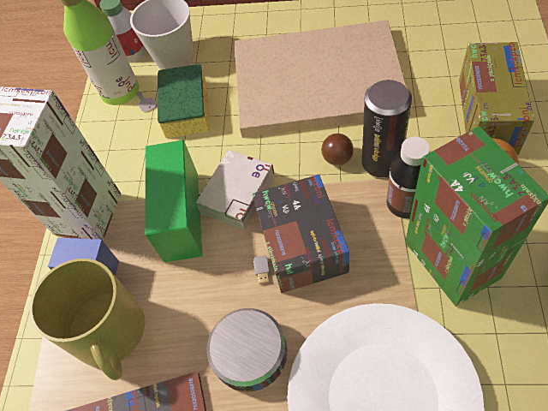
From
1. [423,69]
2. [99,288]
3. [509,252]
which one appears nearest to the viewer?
[509,252]

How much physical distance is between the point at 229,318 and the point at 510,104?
426mm

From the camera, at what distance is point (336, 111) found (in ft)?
2.478

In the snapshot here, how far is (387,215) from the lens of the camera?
2.253 ft

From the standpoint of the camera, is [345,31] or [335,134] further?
[345,31]

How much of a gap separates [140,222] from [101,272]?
0.122 meters

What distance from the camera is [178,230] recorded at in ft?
2.048

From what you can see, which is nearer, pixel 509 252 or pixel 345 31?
pixel 509 252

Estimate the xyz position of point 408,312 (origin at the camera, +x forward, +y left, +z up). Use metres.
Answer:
(0.606, -0.149, -0.118)

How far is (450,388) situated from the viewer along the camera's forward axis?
1.852 ft

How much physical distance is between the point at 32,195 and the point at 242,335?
28.8 centimetres

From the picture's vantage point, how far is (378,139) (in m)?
0.646

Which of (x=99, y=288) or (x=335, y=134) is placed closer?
(x=99, y=288)

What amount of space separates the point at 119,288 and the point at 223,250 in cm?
14.8

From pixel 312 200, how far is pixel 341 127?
17.1 centimetres

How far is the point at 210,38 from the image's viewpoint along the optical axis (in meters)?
0.890

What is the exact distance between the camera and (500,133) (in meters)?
0.676

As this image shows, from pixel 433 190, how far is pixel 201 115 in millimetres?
360

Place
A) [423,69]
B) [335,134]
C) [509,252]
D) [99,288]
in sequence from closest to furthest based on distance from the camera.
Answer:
[509,252]
[99,288]
[335,134]
[423,69]

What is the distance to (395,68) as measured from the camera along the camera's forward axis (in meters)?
0.785

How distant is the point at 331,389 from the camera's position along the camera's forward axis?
1.913 ft

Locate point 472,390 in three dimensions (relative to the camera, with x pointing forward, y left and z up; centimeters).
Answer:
(55.7, -20.3, -19.0)

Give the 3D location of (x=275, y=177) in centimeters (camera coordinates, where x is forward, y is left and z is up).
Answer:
(73.7, -0.2, 3.7)
